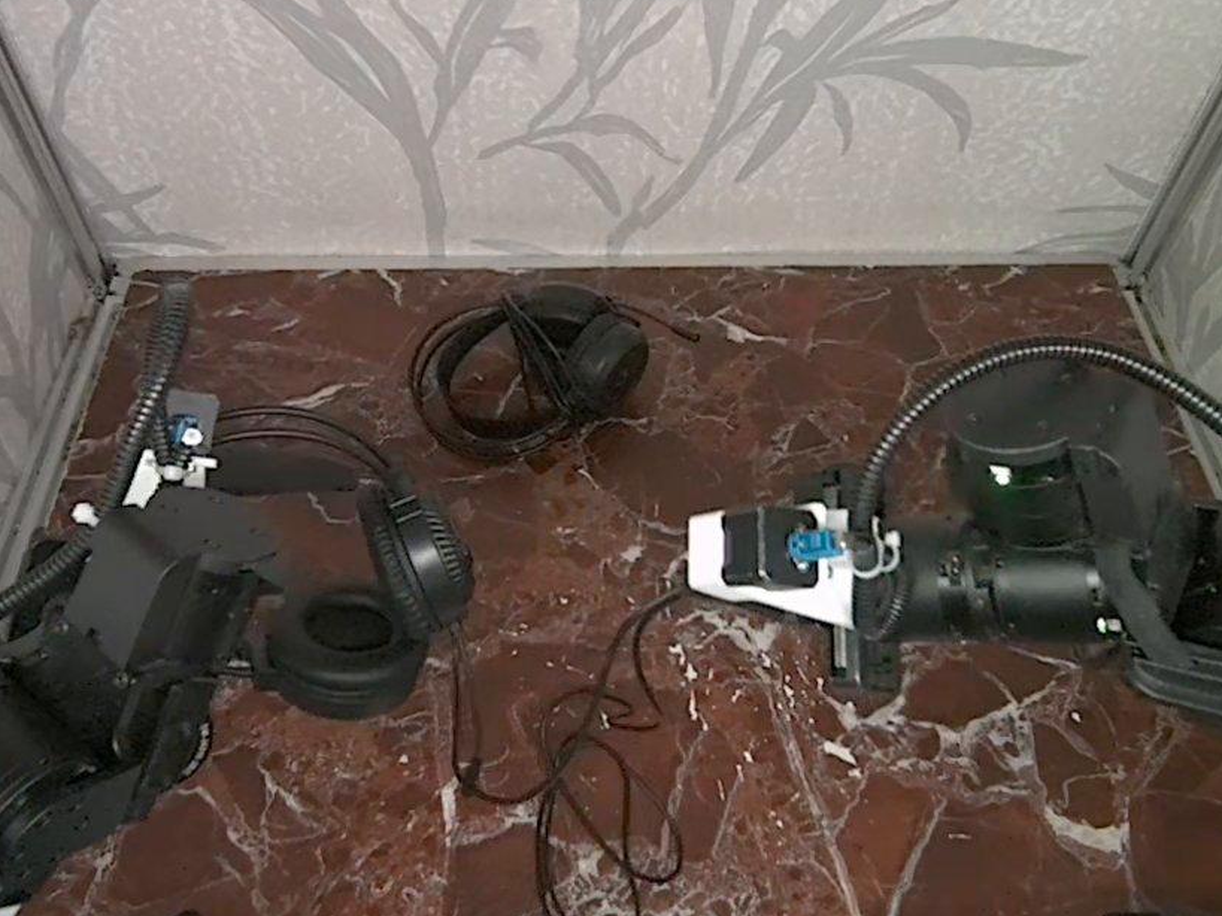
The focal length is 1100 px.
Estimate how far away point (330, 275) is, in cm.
122.9
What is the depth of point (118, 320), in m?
1.214
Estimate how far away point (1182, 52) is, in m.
1.076
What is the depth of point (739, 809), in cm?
86.3
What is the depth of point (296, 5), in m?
1.030
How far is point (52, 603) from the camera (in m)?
0.532
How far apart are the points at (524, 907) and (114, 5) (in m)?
0.863
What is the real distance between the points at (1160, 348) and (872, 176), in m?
0.376
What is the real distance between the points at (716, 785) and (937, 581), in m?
0.475
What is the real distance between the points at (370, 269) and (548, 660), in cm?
51.2
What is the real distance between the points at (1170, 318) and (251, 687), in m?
1.070
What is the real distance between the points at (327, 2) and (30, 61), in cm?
30.2
